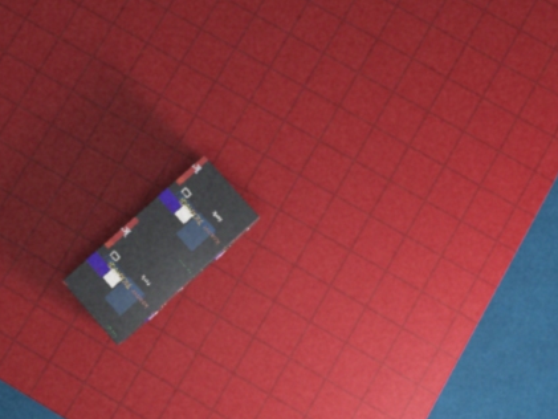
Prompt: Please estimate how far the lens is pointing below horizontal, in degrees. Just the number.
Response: 84

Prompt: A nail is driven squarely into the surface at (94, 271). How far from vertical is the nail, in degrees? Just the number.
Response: 0

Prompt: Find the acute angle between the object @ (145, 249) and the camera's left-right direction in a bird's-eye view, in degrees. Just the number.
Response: 42

